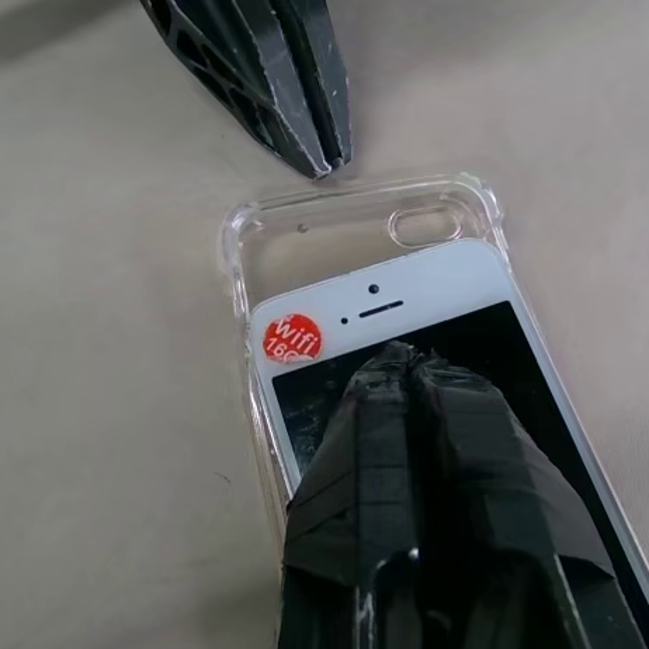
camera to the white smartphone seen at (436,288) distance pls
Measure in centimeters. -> 11.2 cm
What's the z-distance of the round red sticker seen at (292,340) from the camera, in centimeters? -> 10.8 cm
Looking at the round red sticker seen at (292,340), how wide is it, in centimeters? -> 1.1 cm
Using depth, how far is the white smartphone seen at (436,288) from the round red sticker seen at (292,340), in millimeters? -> 30 mm
